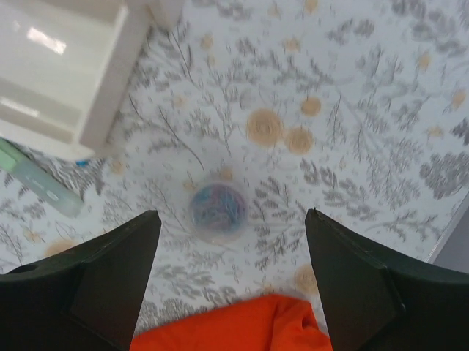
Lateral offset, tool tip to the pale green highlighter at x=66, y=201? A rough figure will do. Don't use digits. Left: seven inches.
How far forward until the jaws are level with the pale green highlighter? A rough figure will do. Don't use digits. Four inches.
